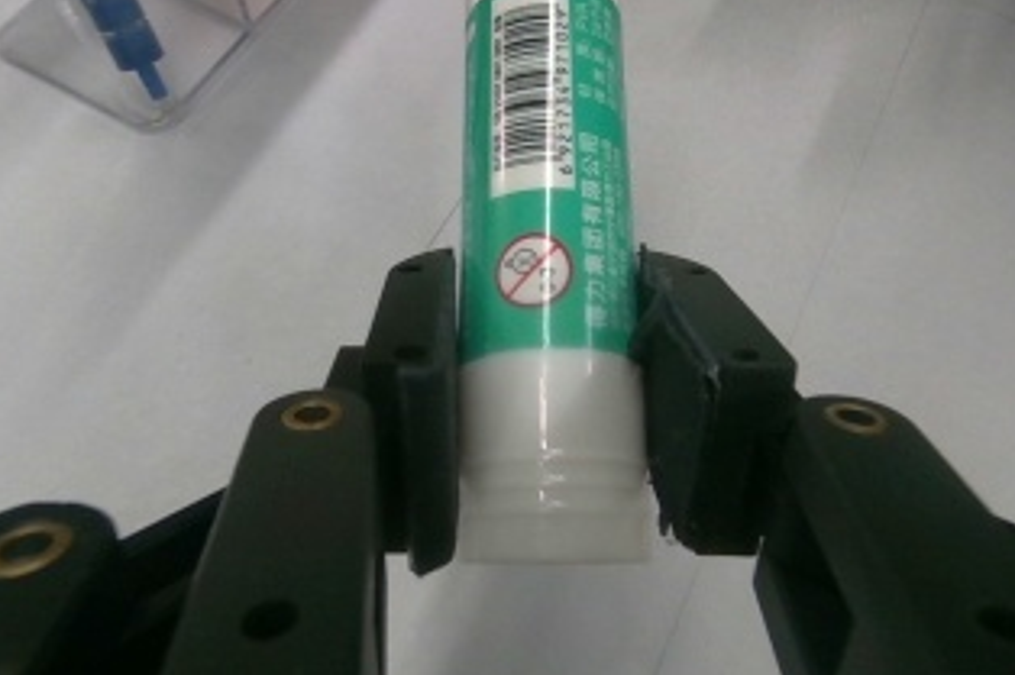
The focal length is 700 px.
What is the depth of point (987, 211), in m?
0.196
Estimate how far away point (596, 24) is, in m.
0.093
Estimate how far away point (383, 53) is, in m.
0.199
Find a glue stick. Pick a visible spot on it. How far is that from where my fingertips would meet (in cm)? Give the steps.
Where the fingertips would meet: pixel (528, 347), depth: about 10.8 cm
Glue stick: pixel (551, 424), depth: about 7.7 cm
Forward = object depth - fingertip depth = 7.7 - 10.8 = -3.1 cm
Right of the fingertips: about 0.1 cm
Down from the fingertips: about 1.0 cm
Total distance = sqrt(forward^2 + right^2 + down^2) = sqrt((-3.1)^2 + 0.1^2 + 1.0^2) = 3.3 cm
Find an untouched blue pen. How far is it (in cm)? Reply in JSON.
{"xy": [134, 27], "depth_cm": 16.8}
